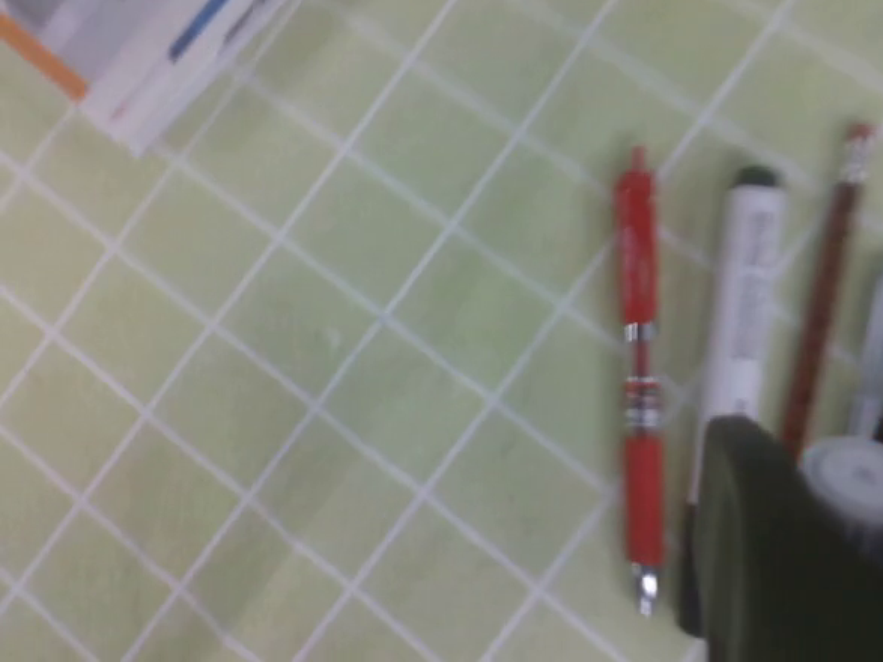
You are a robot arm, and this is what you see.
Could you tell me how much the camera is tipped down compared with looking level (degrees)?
77°
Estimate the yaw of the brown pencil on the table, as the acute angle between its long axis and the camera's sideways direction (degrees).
75°
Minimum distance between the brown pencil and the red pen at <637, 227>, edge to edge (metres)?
0.04 m
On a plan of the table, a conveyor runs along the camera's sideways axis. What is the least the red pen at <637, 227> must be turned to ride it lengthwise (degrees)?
90°
